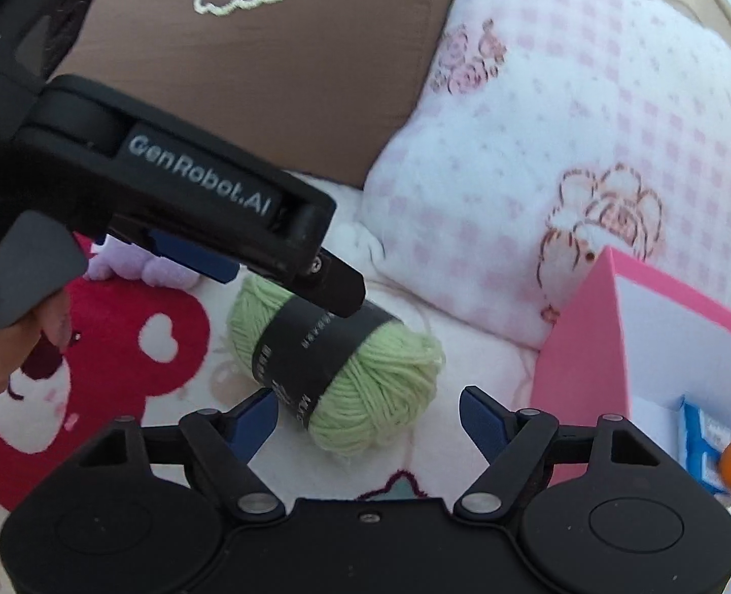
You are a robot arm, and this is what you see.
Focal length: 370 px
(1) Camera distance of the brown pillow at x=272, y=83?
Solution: ~12.6 inches
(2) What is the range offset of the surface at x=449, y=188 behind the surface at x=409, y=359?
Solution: ~3.4 inches
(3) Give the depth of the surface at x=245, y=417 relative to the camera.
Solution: ~4.0 inches
